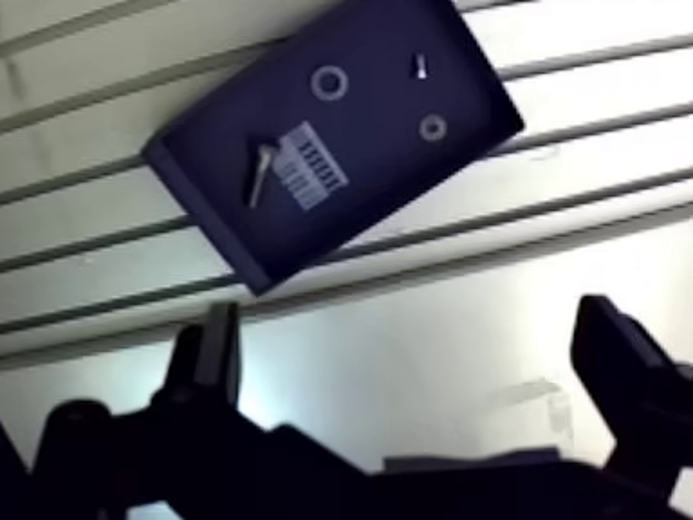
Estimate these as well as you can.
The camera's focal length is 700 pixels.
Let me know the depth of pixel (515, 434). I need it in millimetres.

548 millimetres

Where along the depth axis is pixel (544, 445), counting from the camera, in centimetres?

55.5 centimetres

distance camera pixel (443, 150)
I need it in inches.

17.7 inches

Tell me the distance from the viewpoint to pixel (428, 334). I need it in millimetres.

503 millimetres

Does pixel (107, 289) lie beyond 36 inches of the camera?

no

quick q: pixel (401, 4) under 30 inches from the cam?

yes

